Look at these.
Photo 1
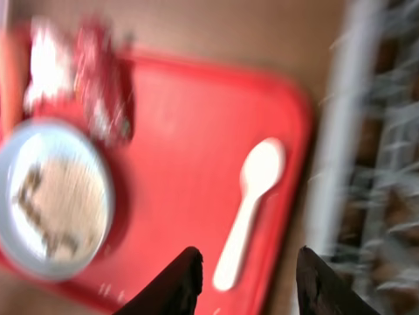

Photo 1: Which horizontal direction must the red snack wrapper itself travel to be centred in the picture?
right
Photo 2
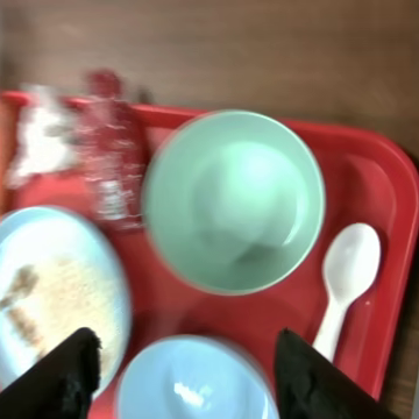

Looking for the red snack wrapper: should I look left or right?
left
